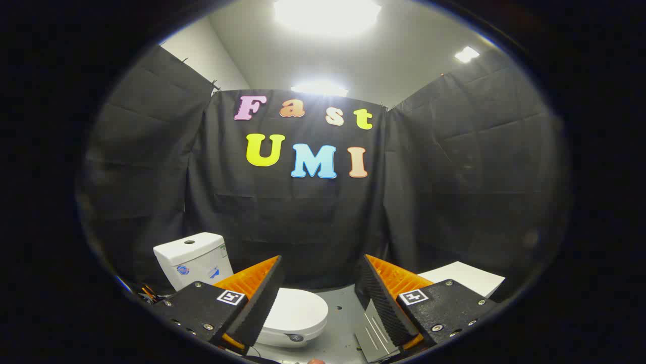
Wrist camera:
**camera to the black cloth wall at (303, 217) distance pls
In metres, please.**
Around 1.183 m.

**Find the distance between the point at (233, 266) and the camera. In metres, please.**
0.999 m, roughly.

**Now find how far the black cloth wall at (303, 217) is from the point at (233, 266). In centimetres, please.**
Roughly 73.4 cm.

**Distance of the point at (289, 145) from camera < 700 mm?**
No.

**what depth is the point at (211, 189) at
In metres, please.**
I'd say 1.066 m.

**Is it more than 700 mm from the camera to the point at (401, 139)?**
Yes.

